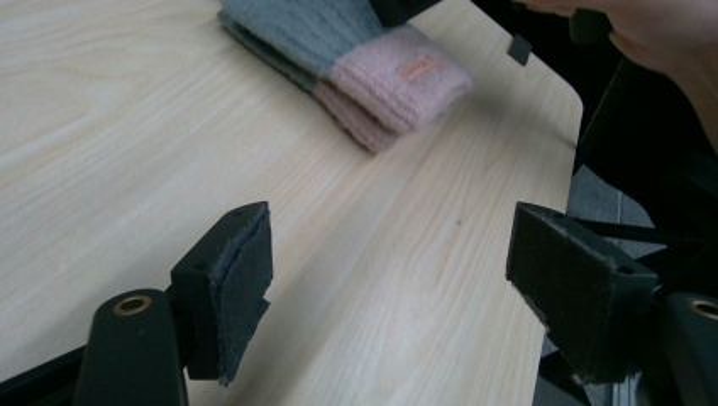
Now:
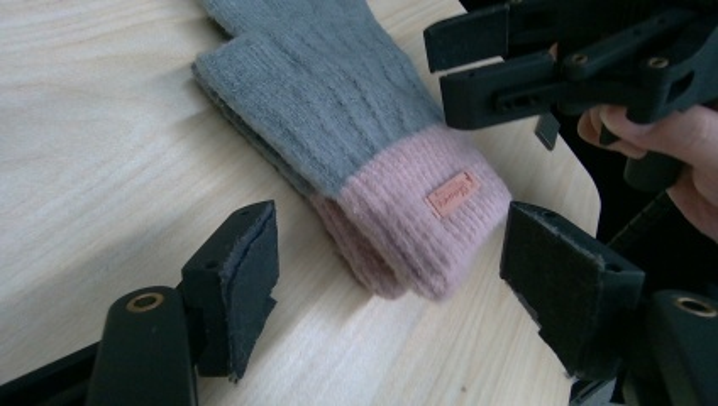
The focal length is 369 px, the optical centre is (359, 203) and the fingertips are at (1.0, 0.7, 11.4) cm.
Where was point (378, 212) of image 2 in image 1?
[359, 76]
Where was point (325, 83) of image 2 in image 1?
[310, 7]
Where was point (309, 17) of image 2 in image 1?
out of view
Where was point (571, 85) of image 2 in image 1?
out of view
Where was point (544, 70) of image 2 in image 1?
out of view
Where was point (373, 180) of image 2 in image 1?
[353, 59]
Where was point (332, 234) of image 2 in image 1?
[335, 113]
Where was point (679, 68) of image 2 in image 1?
out of view
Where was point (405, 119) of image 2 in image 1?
[373, 26]
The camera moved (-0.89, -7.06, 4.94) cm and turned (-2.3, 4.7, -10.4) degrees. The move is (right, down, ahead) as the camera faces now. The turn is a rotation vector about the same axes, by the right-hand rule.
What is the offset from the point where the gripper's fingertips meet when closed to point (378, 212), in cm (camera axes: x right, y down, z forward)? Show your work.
Match in image 1: (359, 76)
Lens distortion: small
With the camera's turn undone = (359, 76) rotated by (2.3, -4.7, 10.4) degrees = (353, 59)
Parallax in y = 59 - 212 = -153 px
Pixels from centre = 59 - 203 = -144 px
Depth = (focal length × move down - pixels from centre × move ahead) / parallax = (369 × (-7.06) - (-144) × 4.94) / (-153) = (-2605.14 - (-711.36)) / (-153) = -1893.78 / (-153) = 12.4 cm
Right of the camera = (x - centre x) × depth / focal length = (378 - 359) × 12.4 / 369 = 0.6 cm
Down from the camera = (y - centre y) × depth / focal length = (212 - 203) × 12.4 / 369 = 0.3 cm
Offset = (right, down, depth) - fingertips = (0.6, 0.3, 12.4) - (1.0, 0.7, 11.4) = (-0.4, -0.4, 1.0) cm
Between the fingers? maybe
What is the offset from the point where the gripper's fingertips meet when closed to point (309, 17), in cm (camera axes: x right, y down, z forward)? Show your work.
Match in image 1: out of view, so can't triangulate
Depth by eye ≈ 17.6 cm
Right of the camera = (x - centre x) × depth / focal length = (309 - 359) × 17.6 / 369 = -2.4 cm
Down from the camera = (y - centre y) × depth / focal length = (17 - 203) × 17.6 / 369 = -8.9 cm
Offset = (right, down, depth) - fingertips = (-2.4, -8.9, 17.6) - (1.0, 0.7, 11.4) = (-3.4, -9.6, 6.2) cm
Between the fingers? no
